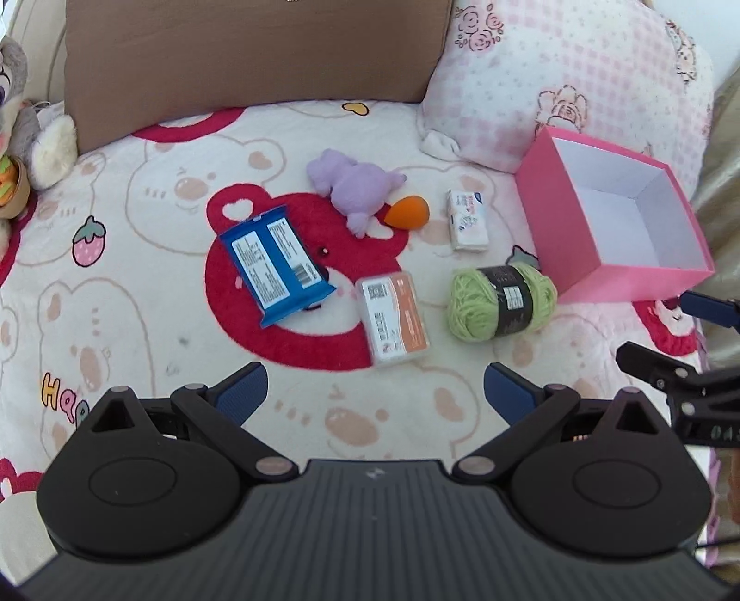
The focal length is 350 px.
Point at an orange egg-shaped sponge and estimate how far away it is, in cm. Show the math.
Pixel: (408, 211)
Opposite edges: (386, 212), (429, 212)
Size in the image = 429 - 386 = 43 px
Real size ≈ 5.1 cm
Depth = focal length · real size / size in the image = 350 · 5.1 / 43 = 41.5 cm
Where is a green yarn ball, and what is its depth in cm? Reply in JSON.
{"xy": [502, 303], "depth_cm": 31.3}
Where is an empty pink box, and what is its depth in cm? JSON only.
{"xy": [574, 254], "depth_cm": 33.7}
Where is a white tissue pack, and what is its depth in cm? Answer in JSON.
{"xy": [467, 220], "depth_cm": 41.0}
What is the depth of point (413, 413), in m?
0.32
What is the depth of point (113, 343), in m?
0.30
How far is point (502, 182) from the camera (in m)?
0.46
